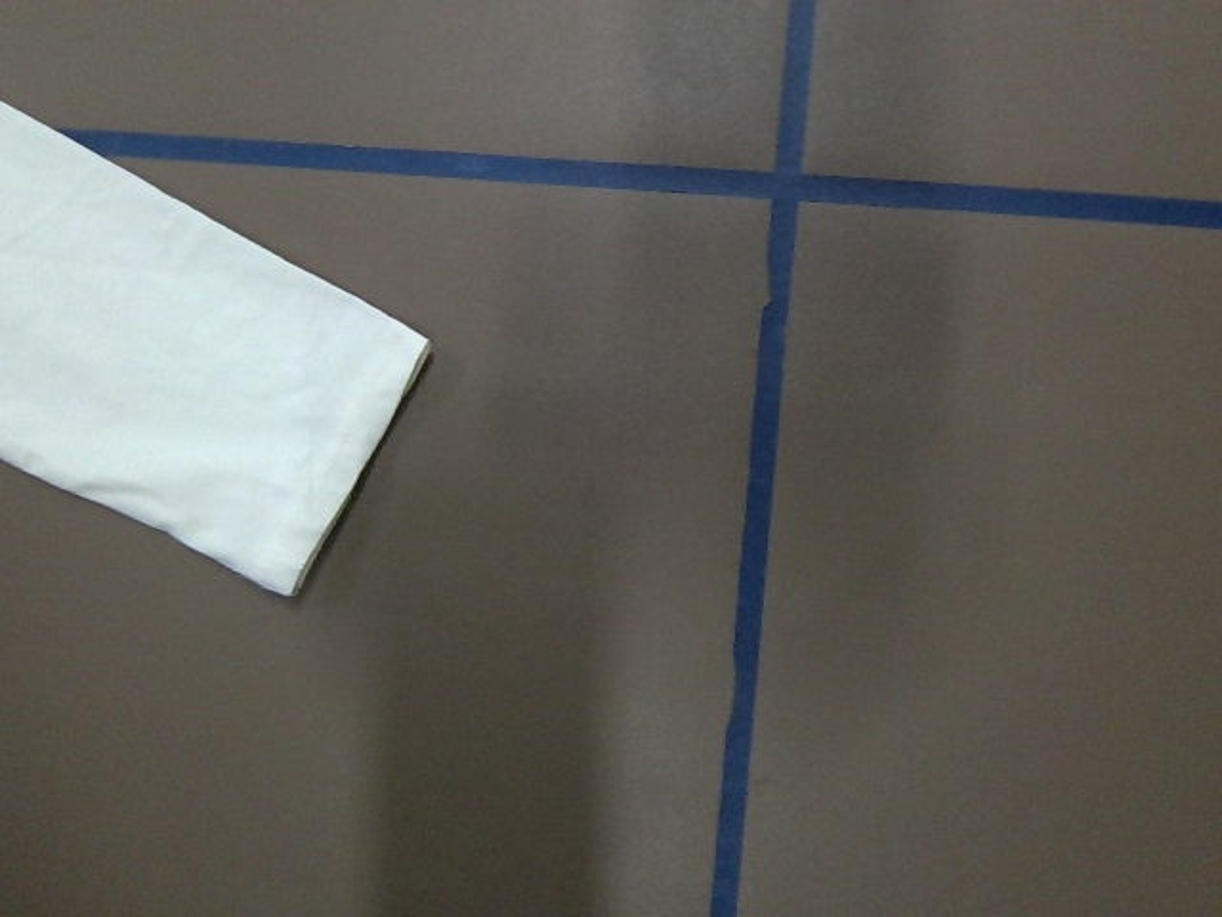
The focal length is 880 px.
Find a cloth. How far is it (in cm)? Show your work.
Location: (193, 383)
Endpoints: (71, 489), (216, 224)
Size in pixels = √((216 - 71)² + (489 - 224)²) = 302 px
Real size ≈ 12.2 cm
Distance = focal length × real size / size in pixels = 880 × 12.2 / 302 = 35.5 cm
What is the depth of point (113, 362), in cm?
35.6
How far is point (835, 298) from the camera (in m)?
0.335
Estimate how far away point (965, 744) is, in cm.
33.3
